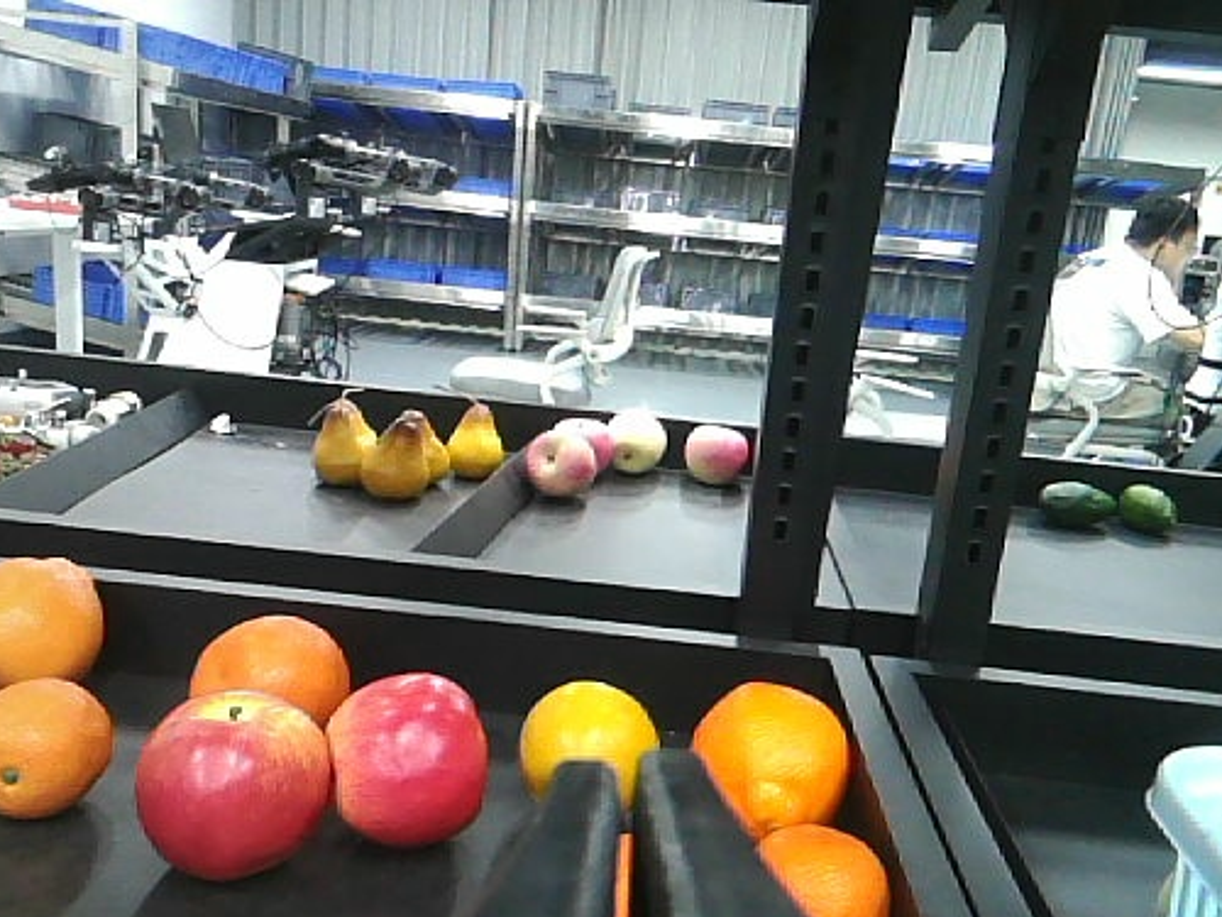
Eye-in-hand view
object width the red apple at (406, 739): 8.0 centimeters.
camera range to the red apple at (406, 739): 62.8 centimeters.
